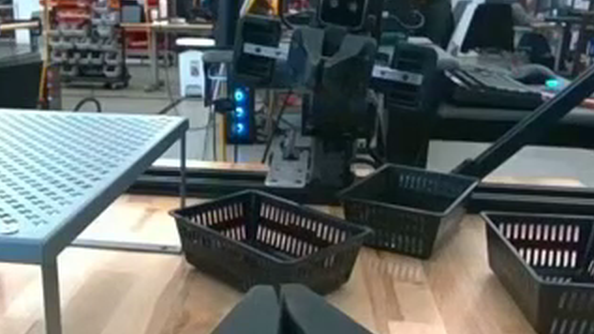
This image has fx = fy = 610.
Question: Tell me: the spot at pixel [533, 284] or the spot at pixel [568, 231], which is nearer the camera?
Answer: spot at pixel [533, 284]

Question: The spot at pixel [317, 77] is how far from the camera? In millimetres, please.
Answer: 560

Question: What's the range from the camera to the spot at pixel [8, 235]? In millimetres, please.
Answer: 269

Question: What's the extra depth of the spot at pixel [186, 6] beyond the spot at pixel [111, 297]? In millimetres, please.
Answer: 3538

Question: Tell me the distance between the camera and the spot at pixel [268, 75]. In millimetres, please.
Answer: 603

Question: How far are the spot at pixel [268, 75] and the spot at pixel [8, 235] from each other? In millimetres, please.
Answer: 371

Question: Measure the straight-line distance from the spot at pixel [568, 231] to the spot at pixel [186, 6]. In millimetres, please.
Answer: 3746

